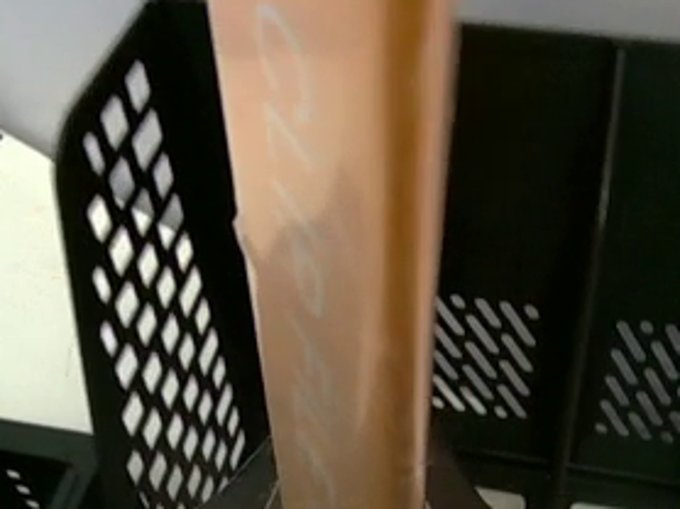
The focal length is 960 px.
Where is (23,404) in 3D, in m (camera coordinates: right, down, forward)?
(-0.185, 0.089, 0.570)

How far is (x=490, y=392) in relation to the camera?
1.495ft

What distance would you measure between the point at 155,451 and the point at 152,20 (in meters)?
0.16

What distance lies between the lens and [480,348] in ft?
1.43

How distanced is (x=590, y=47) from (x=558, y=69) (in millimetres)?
14

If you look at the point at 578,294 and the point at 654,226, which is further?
the point at 578,294

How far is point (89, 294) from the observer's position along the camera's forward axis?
32.2cm

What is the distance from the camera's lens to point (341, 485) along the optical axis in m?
0.09

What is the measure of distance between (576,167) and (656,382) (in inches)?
4.81

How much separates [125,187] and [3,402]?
270mm

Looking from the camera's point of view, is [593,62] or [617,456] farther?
[617,456]

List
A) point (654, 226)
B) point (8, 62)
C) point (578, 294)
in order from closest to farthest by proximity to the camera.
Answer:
point (654, 226) → point (578, 294) → point (8, 62)

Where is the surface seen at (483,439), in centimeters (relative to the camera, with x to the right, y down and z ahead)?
(7.3, 9.4, 48.0)

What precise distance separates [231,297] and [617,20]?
193 mm

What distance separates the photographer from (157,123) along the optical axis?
360 mm

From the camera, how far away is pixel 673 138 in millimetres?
327

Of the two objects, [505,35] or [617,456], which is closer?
[505,35]

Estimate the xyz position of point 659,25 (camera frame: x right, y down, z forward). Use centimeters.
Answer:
(11.4, -8.1, 34.0)

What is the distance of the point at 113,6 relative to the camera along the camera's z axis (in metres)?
0.57

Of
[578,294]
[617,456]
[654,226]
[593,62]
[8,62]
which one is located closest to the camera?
[593,62]

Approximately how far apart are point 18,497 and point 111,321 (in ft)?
0.42

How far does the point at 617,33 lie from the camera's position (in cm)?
35.3

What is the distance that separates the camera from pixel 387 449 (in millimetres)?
80
